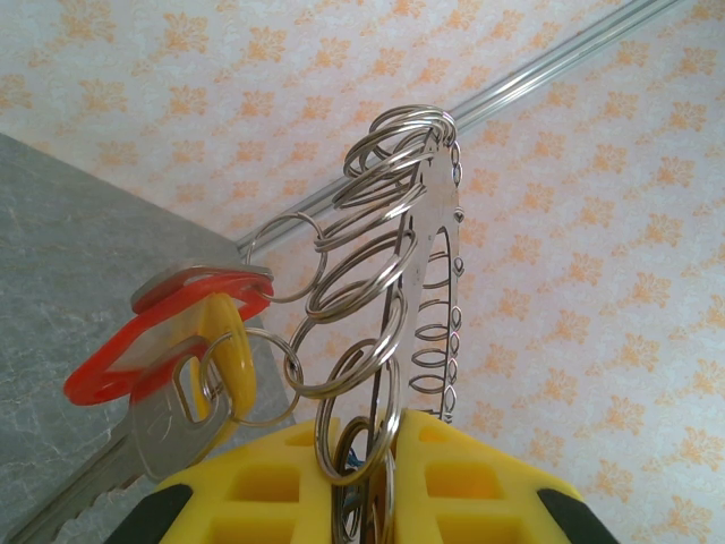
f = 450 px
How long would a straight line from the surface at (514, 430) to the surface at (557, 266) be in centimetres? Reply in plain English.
The actual distance between the surface at (514, 430) and the surface at (557, 266) is close to 27 cm.
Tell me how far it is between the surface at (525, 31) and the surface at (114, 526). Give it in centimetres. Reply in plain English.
The Euclidean distance from the surface at (525, 31) to the surface at (114, 526) measures 83 cm.
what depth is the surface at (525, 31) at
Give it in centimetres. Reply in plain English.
Relative to the camera, the surface at (525, 31) sits at a depth of 70 cm.
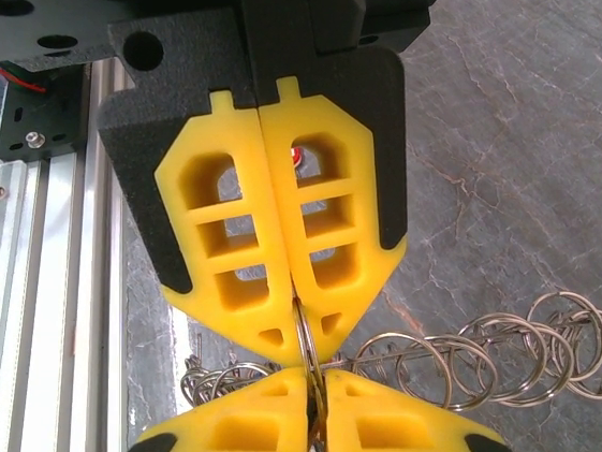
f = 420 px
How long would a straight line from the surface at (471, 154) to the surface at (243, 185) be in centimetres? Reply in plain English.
The actual distance between the surface at (471, 154) and the surface at (243, 185) is close to 26 cm.
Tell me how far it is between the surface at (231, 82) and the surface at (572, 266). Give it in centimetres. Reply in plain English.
The Euclidean distance from the surface at (231, 82) to the surface at (572, 266) measures 26 cm.
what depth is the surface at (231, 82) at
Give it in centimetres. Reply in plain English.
Relative to the camera, the surface at (231, 82) sits at a depth of 7 cm.
